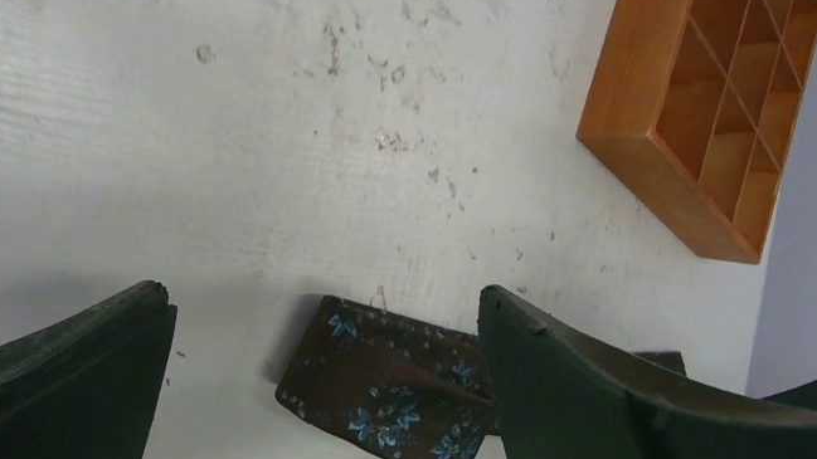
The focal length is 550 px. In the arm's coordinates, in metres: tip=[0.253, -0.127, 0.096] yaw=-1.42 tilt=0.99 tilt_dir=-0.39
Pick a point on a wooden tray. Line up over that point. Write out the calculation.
Wooden tray: pixel (715, 23)
Going straight down, the gripper lands at: (198, 259)
Gap right in the picture ≈ 0.390 m
Gap up in the picture ≈ 0.153 m
Picture right, in the arm's axes = (cos(yaw), sin(yaw)) = (cos(-1.42), sin(-1.42)) = (0.150, -0.989)
Picture up, in the arm's axes = (-sin(yaw), cos(yaw)) = (0.989, 0.150)
Move = gap right × picture right + gap up × picture up = 0.390 × (0.150, -0.989) + 0.153 × (0.989, 0.150) = (0.210, -0.363) m
New position = tip + move = (0.253, -0.127) + (0.210, -0.363) = (0.463, -0.490) m
Length of the move = √(0.210² + (-0.363)²) = 0.419 m
Lined up before moving (within 0.02 m)? 0.419 ≥ 0.02, so no
